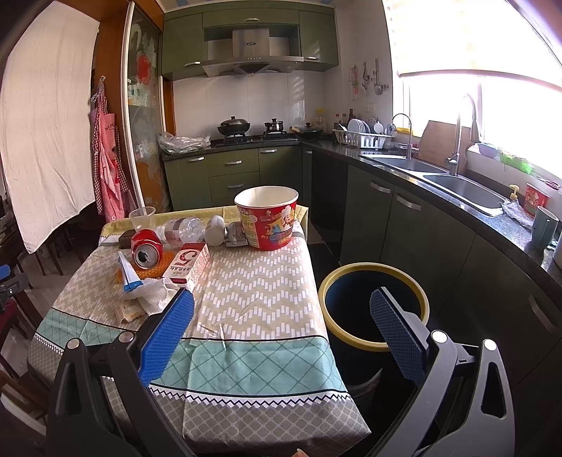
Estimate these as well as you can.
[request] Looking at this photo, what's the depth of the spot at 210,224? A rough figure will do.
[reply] That's 0.48 m.
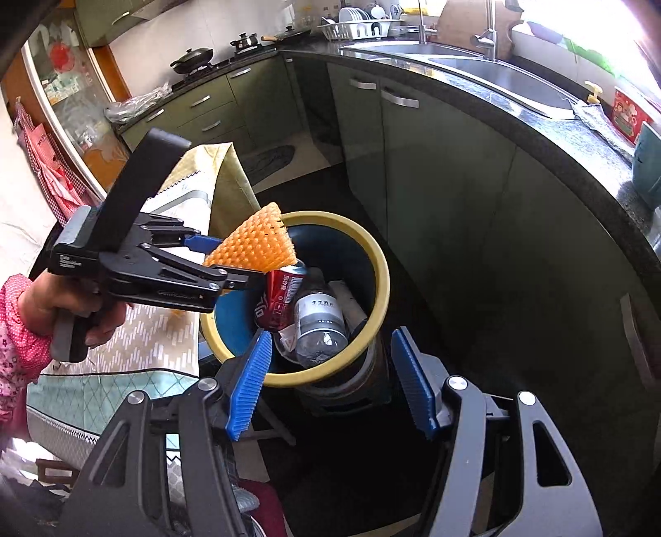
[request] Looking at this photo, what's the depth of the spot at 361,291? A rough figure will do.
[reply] That's 0.34 m.
